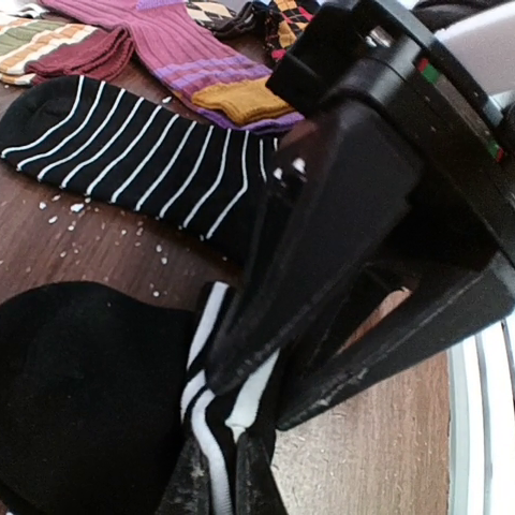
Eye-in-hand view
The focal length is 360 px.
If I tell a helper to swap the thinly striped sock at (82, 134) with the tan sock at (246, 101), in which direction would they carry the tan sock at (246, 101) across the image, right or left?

left

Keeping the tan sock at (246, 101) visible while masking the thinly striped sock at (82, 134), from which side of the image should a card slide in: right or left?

left

